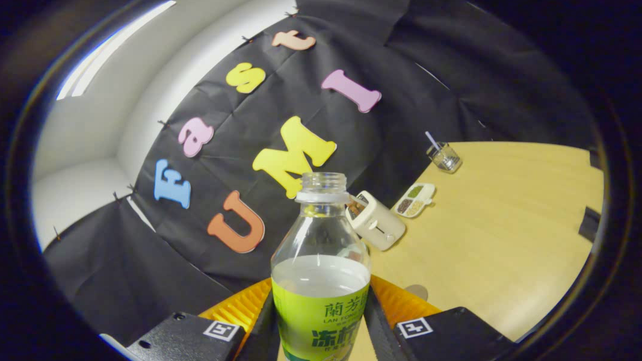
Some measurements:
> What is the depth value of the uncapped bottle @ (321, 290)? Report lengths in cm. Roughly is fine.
8
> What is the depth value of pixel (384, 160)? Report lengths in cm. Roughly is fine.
84
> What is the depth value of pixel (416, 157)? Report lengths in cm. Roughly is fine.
83
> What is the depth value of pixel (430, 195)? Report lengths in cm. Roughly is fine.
54
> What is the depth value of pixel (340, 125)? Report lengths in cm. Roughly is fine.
84
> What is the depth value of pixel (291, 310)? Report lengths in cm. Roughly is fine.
8
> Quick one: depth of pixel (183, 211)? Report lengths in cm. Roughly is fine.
89
